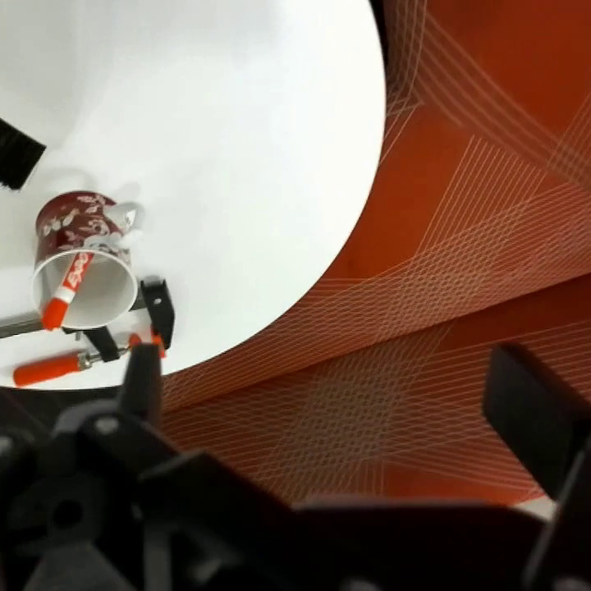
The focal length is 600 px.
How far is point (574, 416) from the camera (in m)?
0.12
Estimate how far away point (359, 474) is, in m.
1.13
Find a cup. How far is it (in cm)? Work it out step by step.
Position in the image: (89, 224)
Edge pixels: (80, 329), (92, 191)
Apparent size = sqrt((92 - 80)^2 + (329 - 191)^2) = 139 px
Actual size ≈ 12.7 cm
Distance from the camera = focal length * actual size / apparent size = 600 * 12.7 / 139 = 54.8 cm
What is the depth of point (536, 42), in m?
0.83
